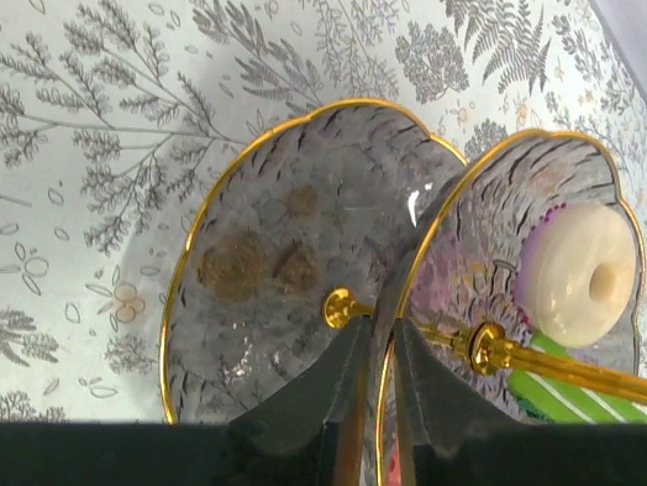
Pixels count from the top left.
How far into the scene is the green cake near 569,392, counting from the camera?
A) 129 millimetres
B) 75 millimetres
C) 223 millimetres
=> C
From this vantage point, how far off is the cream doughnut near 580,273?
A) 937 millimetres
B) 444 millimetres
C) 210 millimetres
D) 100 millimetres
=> C
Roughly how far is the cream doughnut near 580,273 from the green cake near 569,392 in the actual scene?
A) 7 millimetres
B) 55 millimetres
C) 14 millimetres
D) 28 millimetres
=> B
